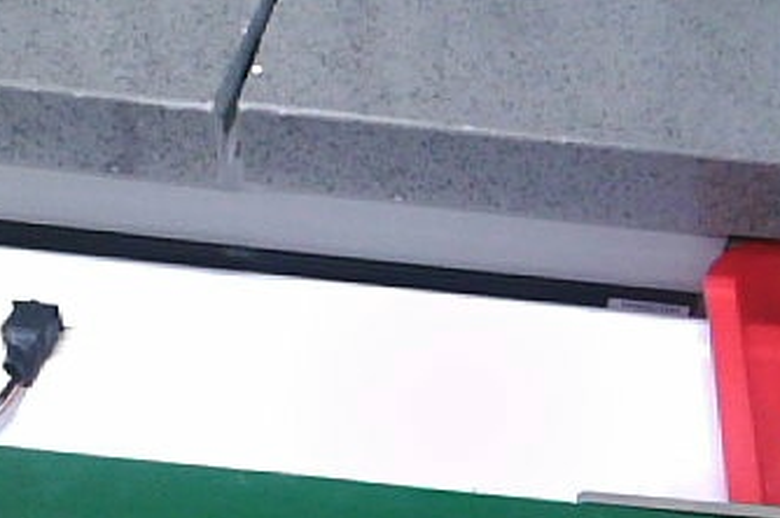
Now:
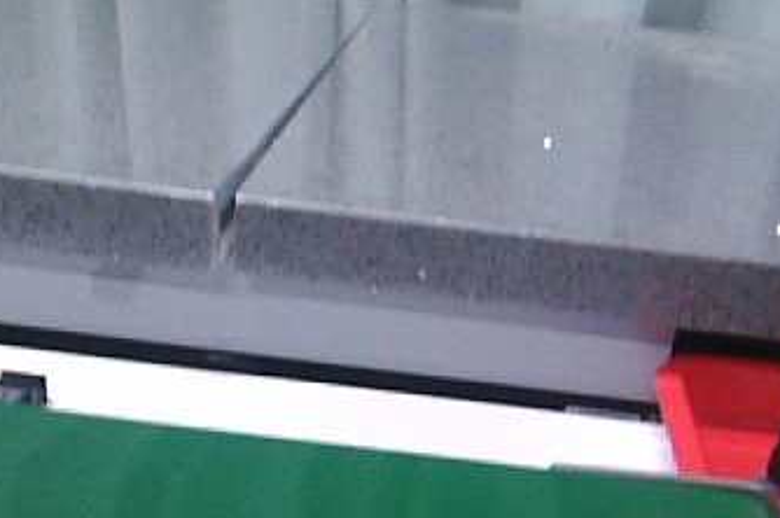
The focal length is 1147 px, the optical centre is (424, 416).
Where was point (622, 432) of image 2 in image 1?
[667, 334]
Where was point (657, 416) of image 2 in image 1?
[705, 317]
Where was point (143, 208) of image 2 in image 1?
[137, 121]
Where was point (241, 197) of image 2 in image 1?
[245, 104]
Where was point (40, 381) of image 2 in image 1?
[53, 313]
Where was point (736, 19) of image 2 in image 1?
out of view
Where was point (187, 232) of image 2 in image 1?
[189, 143]
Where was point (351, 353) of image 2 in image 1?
[377, 247]
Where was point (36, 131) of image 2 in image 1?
[12, 3]
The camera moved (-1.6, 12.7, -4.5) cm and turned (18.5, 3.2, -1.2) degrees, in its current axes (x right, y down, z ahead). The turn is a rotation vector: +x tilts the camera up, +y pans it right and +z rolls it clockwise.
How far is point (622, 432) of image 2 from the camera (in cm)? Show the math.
In image 1: (667, 334)
Lens distortion: small
Without the rotation = (667, 334) rotated by (-18.5, -3.2, 1.2) degrees = (604, 714)
Parallax in y = 714 - 432 = 282 px
Pixels from centre = 714 - 416 = 298 px
Depth = (focal length · move down - pixels from centre · move ahead) / parallax = (1147 · 12.7 - 298 · (-4.5)) / 282 = (14566.9 - (-1341)) / 282 = 15907.9 / 282 = 56.4 cm
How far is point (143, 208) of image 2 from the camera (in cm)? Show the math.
In image 1: (137, 121)
Lens distortion: small
Without the rotation = (137, 121) rotated by (-18.5, -3.2, 1.2) degrees = (80, 490)
Parallax in y = 490 - 208 = 282 px
Pixels from centre = 490 - 416 = 74 px
Depth = (focal length · move down - pixels from centre · move ahead) / parallax = (1147 · 12.7 - 74 · (-4.5)) / 282 = (14566.9 - (-333)) / 282 = 14899.9 / 282 = 52.8 cm
